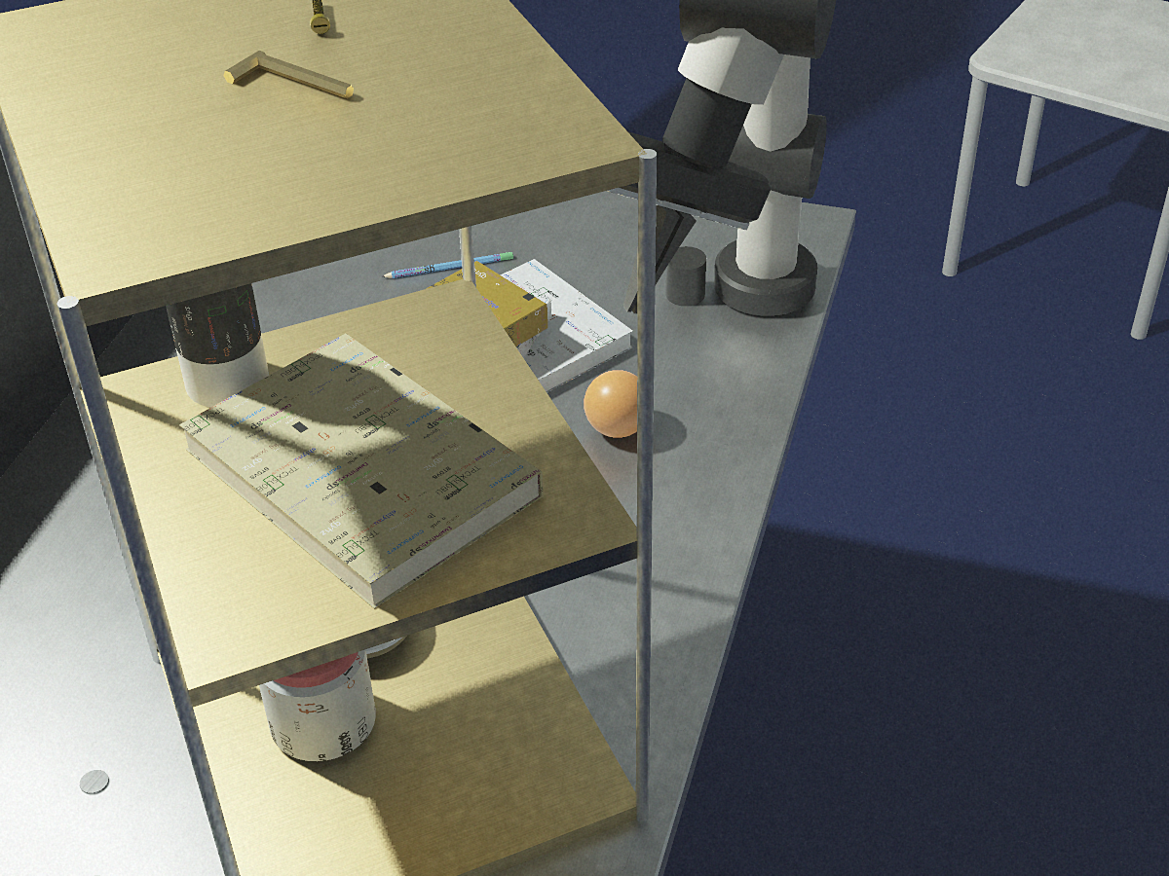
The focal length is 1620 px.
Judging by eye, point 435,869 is 119 centimeters from the camera.
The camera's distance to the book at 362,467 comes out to 106 centimeters.
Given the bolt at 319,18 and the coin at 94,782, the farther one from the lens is the coin.
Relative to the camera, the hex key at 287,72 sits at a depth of 92 centimeters.
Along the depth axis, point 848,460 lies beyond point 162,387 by 162 centimeters.
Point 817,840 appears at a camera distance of 221 centimeters.
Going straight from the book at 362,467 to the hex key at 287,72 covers 27 centimeters.
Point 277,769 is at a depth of 126 centimeters.
